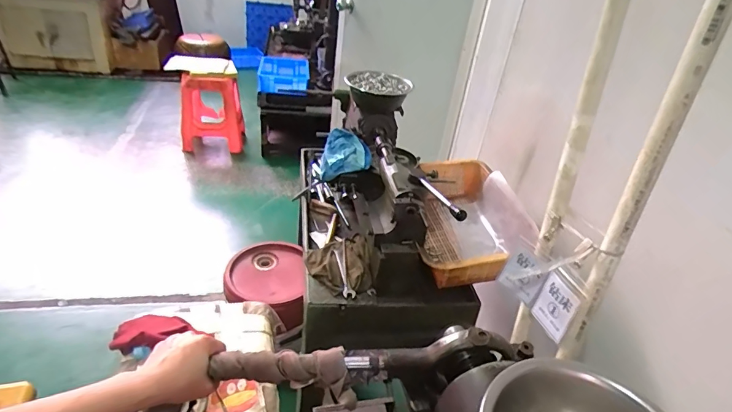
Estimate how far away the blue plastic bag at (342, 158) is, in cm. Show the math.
Opposite edges: (333, 128), (333, 179)
True span ~ 11.7 cm
Span in the image = 179 - 128 = 51 px
Focal length ~ 430 px
Distance = focal length * true span / span in the image = 430 * 11.7 / 51 = 98.6 cm
